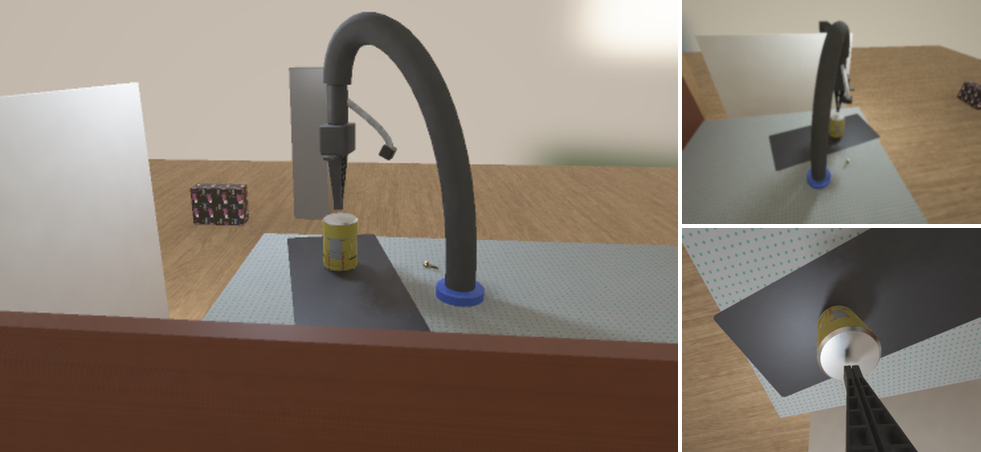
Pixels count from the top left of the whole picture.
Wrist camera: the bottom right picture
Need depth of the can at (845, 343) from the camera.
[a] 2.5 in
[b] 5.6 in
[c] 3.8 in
b
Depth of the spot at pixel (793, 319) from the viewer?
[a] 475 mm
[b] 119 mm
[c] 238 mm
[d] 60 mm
c
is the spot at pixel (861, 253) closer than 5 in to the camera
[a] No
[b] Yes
a
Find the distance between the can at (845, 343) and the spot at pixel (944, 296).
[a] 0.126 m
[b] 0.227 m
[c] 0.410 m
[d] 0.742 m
b
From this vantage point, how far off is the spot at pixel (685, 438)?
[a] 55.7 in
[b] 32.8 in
a
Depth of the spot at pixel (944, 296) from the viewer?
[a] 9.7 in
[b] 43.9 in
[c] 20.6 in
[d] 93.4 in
a
